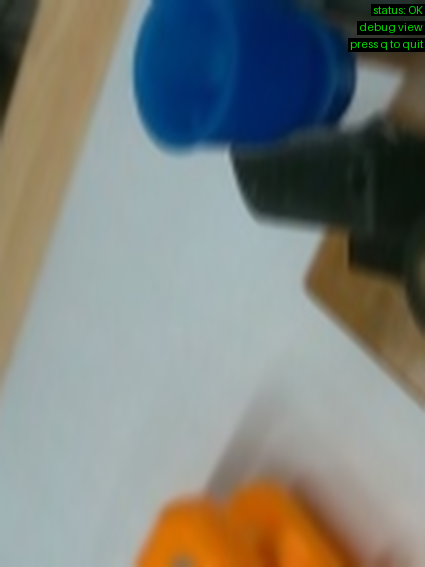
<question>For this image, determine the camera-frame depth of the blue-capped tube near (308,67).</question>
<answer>6.9 centimeters</answer>
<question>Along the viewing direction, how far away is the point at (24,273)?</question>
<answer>43.7 centimeters</answer>
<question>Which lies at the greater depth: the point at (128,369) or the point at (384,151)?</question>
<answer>the point at (128,369)</answer>
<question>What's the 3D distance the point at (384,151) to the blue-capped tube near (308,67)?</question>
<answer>1.0 centimeters</answer>
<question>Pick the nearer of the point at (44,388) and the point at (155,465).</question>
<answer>the point at (155,465)</answer>
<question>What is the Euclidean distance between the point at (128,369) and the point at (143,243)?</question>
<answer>5.2 centimeters</answer>
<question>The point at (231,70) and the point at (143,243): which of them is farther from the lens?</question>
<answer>the point at (143,243)</answer>
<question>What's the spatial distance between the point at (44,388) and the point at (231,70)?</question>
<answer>34.3 centimeters</answer>
